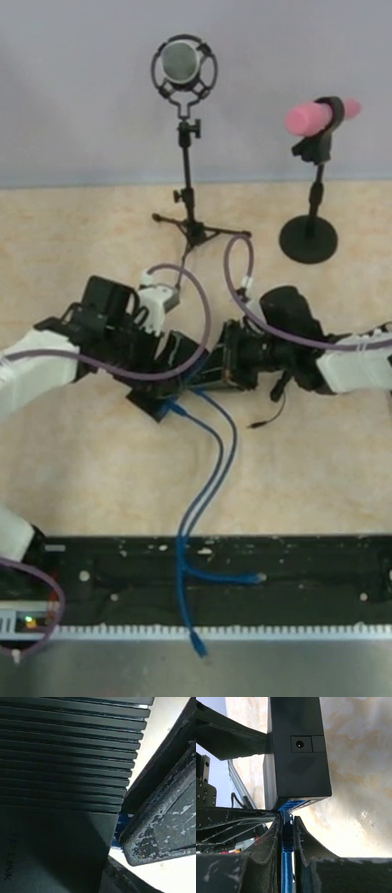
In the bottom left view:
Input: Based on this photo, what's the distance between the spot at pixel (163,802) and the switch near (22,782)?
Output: 4.5 centimetres.
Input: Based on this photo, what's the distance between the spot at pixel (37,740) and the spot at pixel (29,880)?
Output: 4.9 centimetres.
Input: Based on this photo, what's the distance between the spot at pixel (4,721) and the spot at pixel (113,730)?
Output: 3.3 centimetres.
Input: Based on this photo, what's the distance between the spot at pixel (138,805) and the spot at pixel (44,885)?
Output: 4.3 centimetres.
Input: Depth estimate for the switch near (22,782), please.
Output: 11.7 centimetres.
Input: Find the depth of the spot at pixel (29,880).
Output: 12.9 centimetres.
